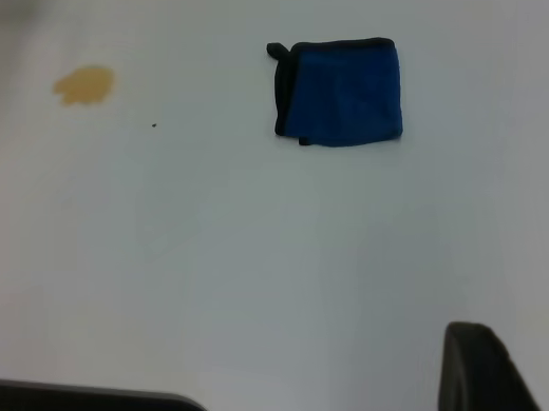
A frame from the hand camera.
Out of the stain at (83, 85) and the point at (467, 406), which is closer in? I'd say the point at (467, 406).
